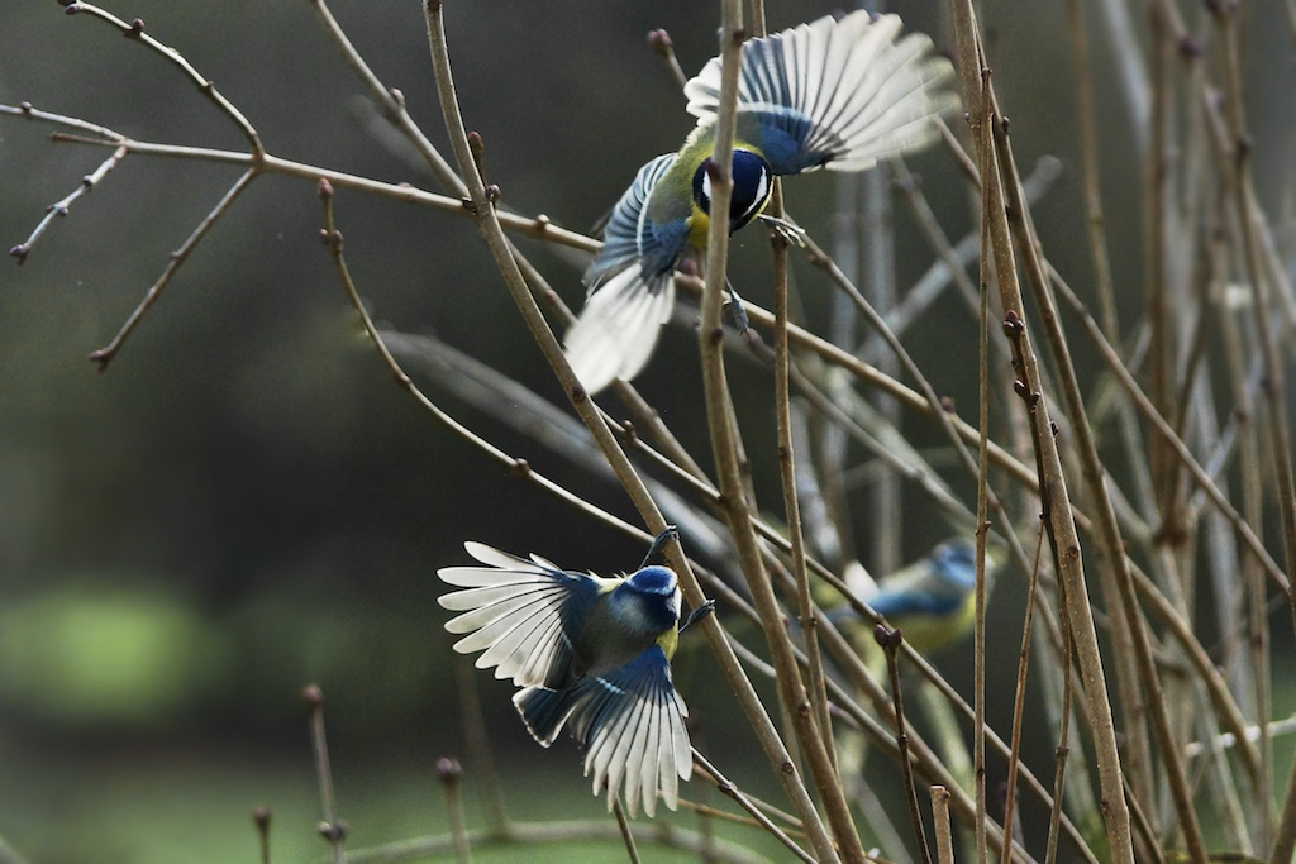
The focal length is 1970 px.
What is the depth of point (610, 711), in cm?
59.1
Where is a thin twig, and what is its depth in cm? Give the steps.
Location: (172, 270)
Opposite edges: (98, 366), (253, 168)
Size in pixels = √((253 - 98)² + (366 - 168)²) = 251 px
Actual size ≈ 8.5 cm
Distance from the camera = focal length · actual size / size in pixels = 1970 · 8.5 / 251 = 66.7 cm
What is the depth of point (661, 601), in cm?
59.1
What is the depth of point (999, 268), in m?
0.580
